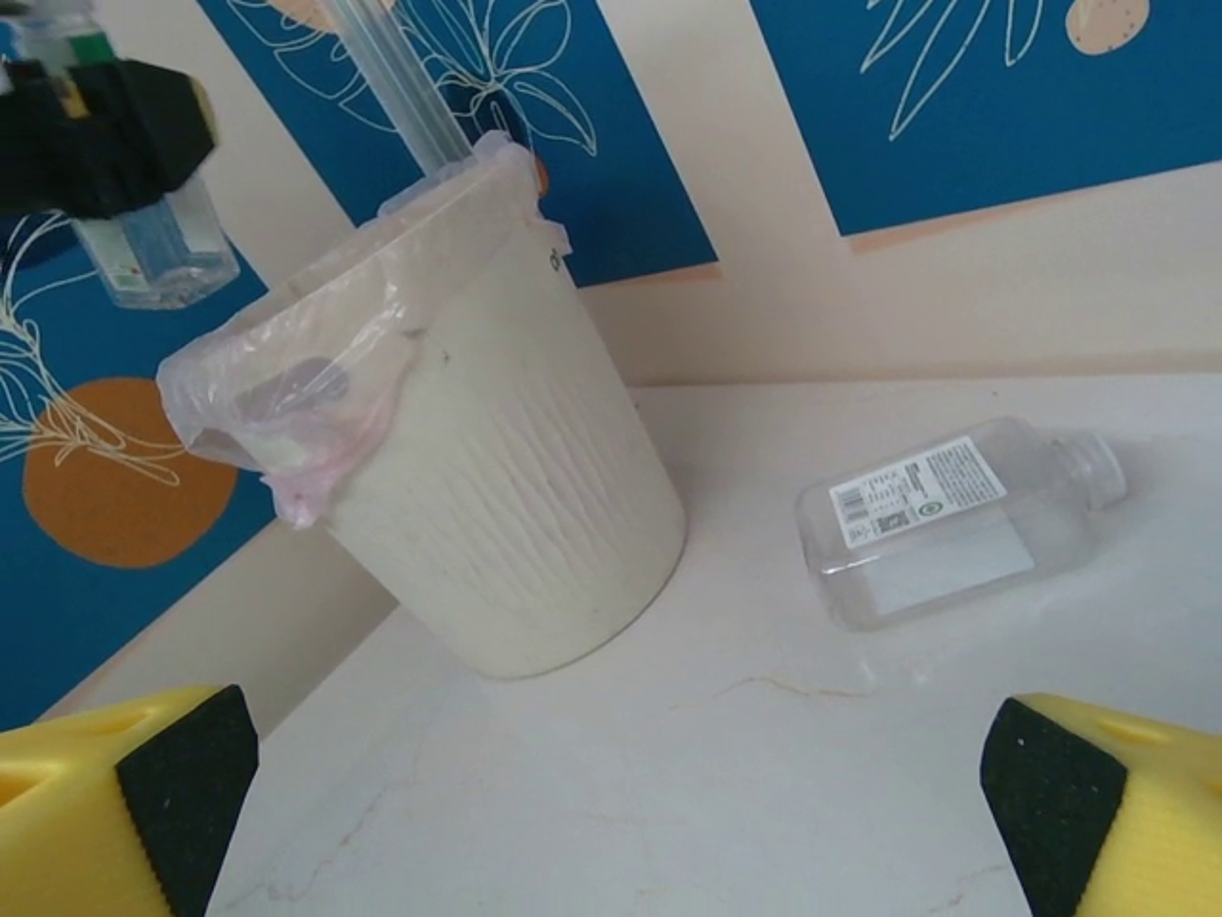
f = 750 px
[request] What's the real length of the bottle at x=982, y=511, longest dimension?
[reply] Around 162 mm.
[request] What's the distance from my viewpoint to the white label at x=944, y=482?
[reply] Around 409 mm.
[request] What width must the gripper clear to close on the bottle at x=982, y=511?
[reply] Around 87 mm.
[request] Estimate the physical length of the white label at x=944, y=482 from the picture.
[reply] Around 82 mm.
